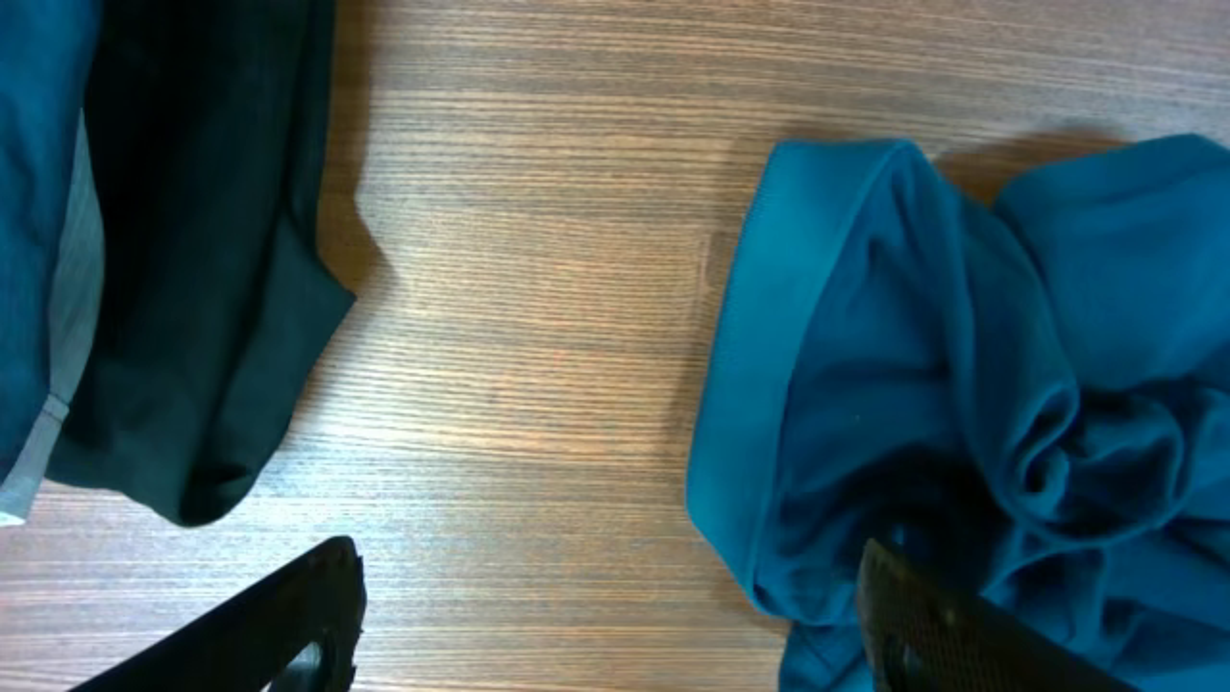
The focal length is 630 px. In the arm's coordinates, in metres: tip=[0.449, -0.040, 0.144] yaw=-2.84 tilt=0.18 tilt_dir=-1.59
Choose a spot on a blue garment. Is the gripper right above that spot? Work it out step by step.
Blue garment: pixel (967, 402)
Spot straight below the gripper: (591, 323)
Error right in the picture ≈ 0.132 m
Error up in the picture ≈ -0.018 m
Picture right, in the arm's axes = (cos(yaw), sin(yaw)) = (cos(-2.84), sin(-2.84)) = (-0.955, -0.297)
Picture up, in the arm's axes = (-sin(yaw), cos(yaw)) = (0.297, -0.955)
Move = error right · picture right + error up · picture up = 0.132 · (-0.955, -0.297) + (-0.018) · (0.297, -0.955) = (-0.131, -0.022) m
New position = tip + move = (0.449, -0.040) + (-0.131, -0.022) = (0.318, -0.062) m
Distance to move = √((-0.131)² + (-0.022)²) = 0.133 m
Lined up (within 0.02 m)? 0.133 ≥ 0.02, so no
